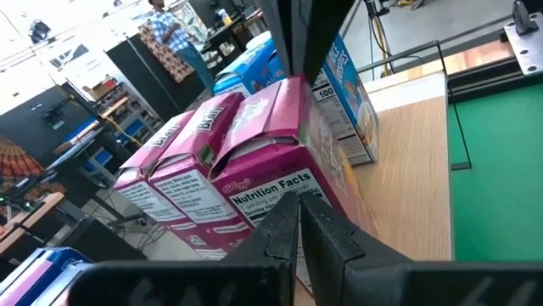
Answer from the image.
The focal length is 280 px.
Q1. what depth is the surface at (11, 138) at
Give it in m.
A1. 2.354

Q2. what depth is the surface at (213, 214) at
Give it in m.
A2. 0.158

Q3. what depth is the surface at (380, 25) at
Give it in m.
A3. 0.980

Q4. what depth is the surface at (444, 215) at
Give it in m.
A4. 0.171

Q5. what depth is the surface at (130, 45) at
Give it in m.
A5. 4.672

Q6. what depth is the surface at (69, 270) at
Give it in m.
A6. 0.110

